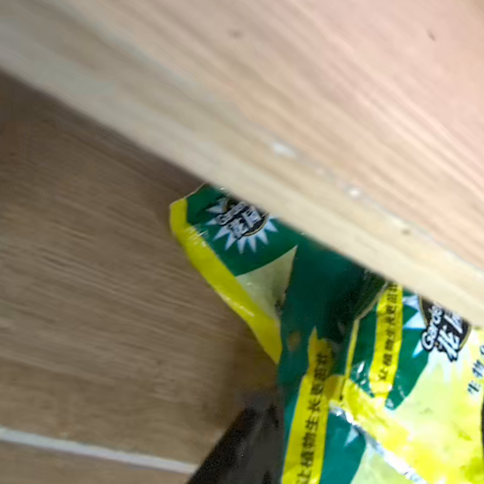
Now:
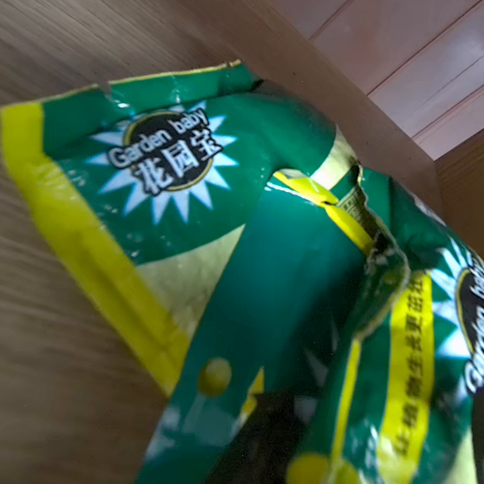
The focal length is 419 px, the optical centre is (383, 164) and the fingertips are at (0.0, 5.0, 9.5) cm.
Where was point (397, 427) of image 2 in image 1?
[380, 365]
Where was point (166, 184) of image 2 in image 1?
[244, 232]
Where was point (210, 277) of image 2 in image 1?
[269, 283]
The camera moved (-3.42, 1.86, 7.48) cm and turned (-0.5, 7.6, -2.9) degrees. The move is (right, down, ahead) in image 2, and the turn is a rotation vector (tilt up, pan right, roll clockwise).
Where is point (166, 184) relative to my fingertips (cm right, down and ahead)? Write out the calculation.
In image 1: (244, 232)
Lens distortion: small, but non-square pixels can throw off triangulation
Depth ≈ 10.3 cm
Right of the camera = (x - centre x) · depth / focal length = (166 - 383) · 10.3 / 419 = -5.3 cm
Down from the camera = (y - centre y) · depth / focal length = (184 - 164) · 10.3 / 419 = 0.5 cm
Offset = (right, down, depth) - fingertips = (-5.3, 0.5, 10.3) - (0.0, 5.0, 9.5) = (-5.3, -4.5, 0.8) cm
Between the fingers? no
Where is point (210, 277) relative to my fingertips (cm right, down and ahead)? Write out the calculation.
In image 1: (269, 283)
Lens distortion: small
Corrected for the turn = (269, 283) rotated by (0.5, -7.6, 2.9) degrees = (201, 277)
Disparity in x = 201 - 210 = -9 px, too small to triangulate
Depth ≈ 10.3 cm
Right of the camera ≈ -4.2 cm
Down from the camera ≈ 2.6 cm
Offset = (right, down, depth) - fingertips = (-4.2, 2.6, 10.3) - (0.0, 5.0, 9.5) = (-4.2, -2.4, 0.8) cm
Between the fingers? no
